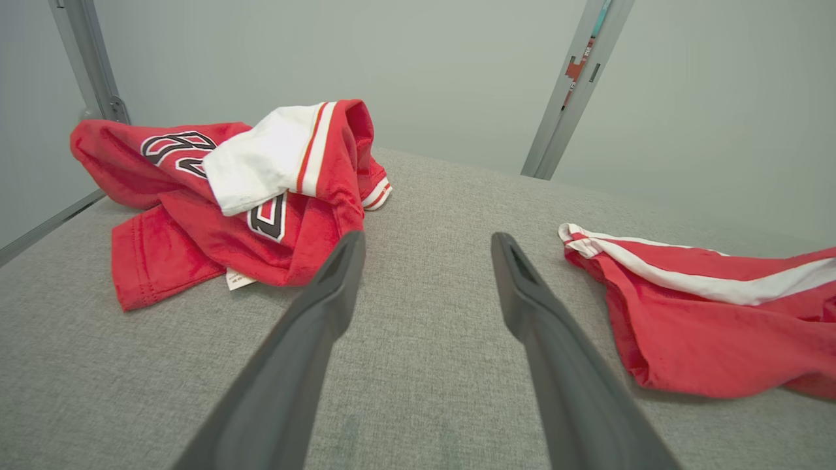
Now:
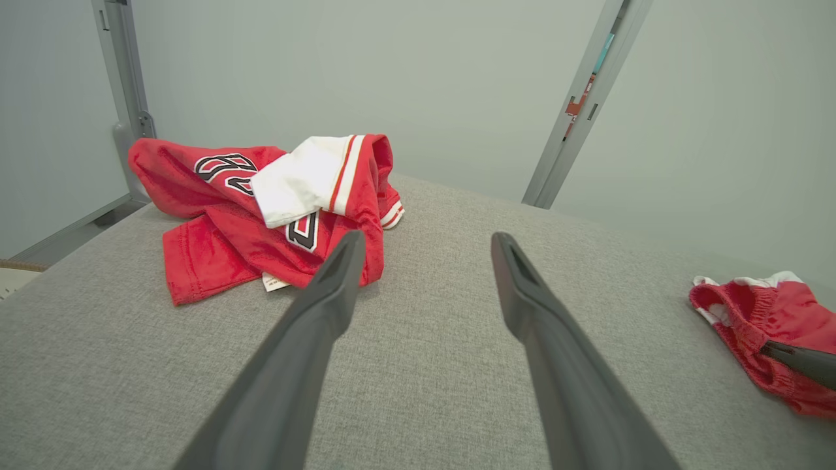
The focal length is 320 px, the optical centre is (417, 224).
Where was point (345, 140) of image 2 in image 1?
[315, 108]
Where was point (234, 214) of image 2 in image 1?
[191, 201]
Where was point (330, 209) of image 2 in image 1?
[298, 189]
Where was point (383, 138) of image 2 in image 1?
[359, 104]
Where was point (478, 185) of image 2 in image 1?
[474, 157]
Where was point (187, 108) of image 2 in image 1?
[160, 90]
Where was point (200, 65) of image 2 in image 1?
[168, 42]
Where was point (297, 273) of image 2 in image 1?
[265, 266]
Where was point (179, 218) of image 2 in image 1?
[135, 209]
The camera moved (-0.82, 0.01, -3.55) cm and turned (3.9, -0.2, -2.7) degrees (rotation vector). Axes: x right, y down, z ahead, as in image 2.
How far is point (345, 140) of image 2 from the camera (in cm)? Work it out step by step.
Match in image 1: (315, 108)
Lens distortion: small
Corrected for the turn = (315, 108) rotated by (-3.9, 0.2, 2.7) degrees = (323, 128)
Shift in x = 323 - 345 = -22 px
Pixels from centre = 323 - 417 = -94 px
Depth = (focal length · move right - pixels from centre · move ahead) / shift = (320 · (-0.82) - (-94) · (-3.55)) / (-22) = (-262.4 - 333.7) / (-22) = -596.1 / (-22) = 27.1 cm
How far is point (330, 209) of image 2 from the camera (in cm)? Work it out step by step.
Match in image 1: (298, 189)
Lens distortion: small
Corrected for the turn = (298, 189) rotated by (-3.9, 0.2, 2.7) degrees = (301, 205)
Shift in x = 301 - 330 = -29 px
Pixels from centre = 301 - 417 = -116 px
Depth = (focal length · move right - pixels from centre · move ahead) / shift = (320 · (-0.82) - (-116) · (-3.55)) / (-29) = (-262.4 - 411.8) / (-29) = -674.2 / (-29) = 23.2 cm
